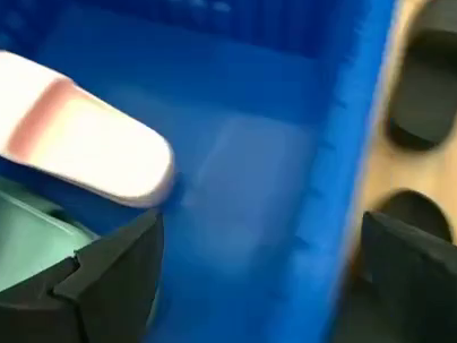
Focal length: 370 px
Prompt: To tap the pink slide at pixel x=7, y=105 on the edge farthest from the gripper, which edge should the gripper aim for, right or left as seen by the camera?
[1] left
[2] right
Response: 1

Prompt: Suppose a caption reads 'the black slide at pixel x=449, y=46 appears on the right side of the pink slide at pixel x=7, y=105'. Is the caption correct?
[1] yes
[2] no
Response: 1

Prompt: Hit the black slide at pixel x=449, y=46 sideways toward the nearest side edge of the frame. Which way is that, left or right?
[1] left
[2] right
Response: 2

